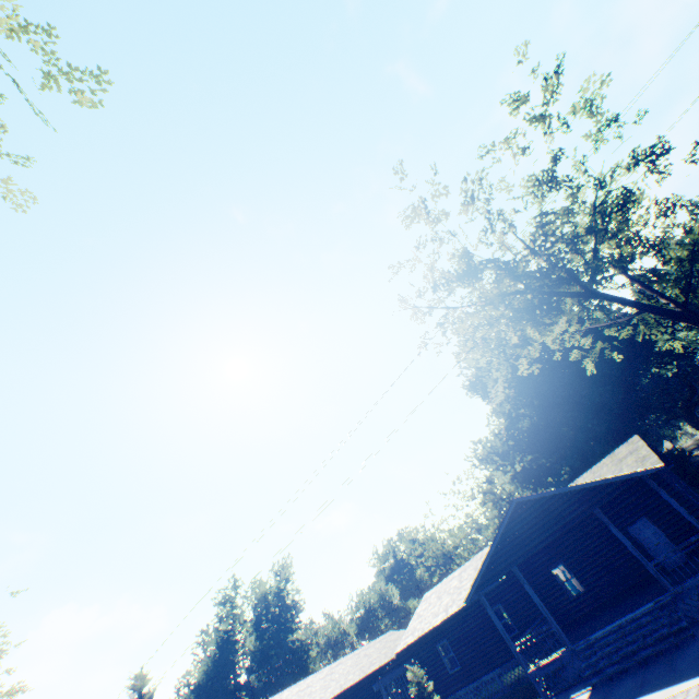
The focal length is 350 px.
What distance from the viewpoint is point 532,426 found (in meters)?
38.3

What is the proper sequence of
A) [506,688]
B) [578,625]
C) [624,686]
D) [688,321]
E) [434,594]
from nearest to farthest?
[624,686] → [688,321] → [578,625] → [506,688] → [434,594]

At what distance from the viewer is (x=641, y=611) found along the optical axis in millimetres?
13695

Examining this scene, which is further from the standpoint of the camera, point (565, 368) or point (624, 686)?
point (565, 368)

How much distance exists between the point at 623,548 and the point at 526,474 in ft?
85.3

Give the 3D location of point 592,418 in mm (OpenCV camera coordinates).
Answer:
(24944, 7119, 35875)

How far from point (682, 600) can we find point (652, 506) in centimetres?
571

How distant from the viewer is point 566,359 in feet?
132

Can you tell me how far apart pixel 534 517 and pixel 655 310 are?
1106 cm

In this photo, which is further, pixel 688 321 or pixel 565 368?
pixel 565 368

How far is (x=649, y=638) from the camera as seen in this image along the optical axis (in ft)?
42.2

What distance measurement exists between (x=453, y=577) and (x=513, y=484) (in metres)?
22.6

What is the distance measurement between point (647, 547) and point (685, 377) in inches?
2692

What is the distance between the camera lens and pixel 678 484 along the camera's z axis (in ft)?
68.0

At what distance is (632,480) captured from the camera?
15.1 metres

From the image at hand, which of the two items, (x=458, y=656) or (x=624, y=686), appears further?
(x=458, y=656)

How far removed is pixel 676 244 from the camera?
168 feet

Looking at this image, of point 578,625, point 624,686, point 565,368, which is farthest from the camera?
point 565,368

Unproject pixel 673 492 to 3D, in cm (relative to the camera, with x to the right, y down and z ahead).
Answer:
(1640, 722, 1770)

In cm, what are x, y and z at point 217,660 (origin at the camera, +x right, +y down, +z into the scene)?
(-2544, 6007, 6756)

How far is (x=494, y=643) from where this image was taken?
71.2 feet

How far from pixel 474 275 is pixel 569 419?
2518 centimetres

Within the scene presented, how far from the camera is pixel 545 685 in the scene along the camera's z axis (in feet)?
51.6
